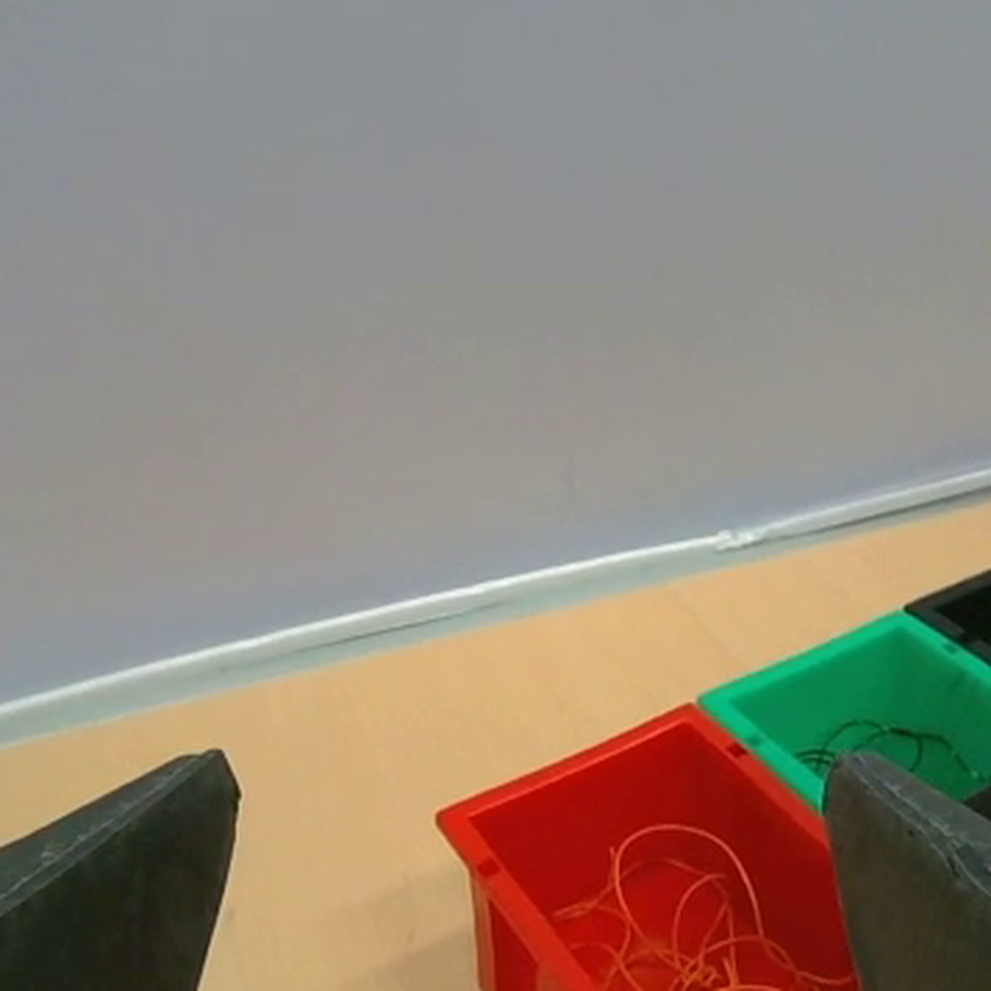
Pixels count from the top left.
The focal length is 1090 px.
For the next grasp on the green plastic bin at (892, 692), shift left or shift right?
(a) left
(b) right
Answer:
b
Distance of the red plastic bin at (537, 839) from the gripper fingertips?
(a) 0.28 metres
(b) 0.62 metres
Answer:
a
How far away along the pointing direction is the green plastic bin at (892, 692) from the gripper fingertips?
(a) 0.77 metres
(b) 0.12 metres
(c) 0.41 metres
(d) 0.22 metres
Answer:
d
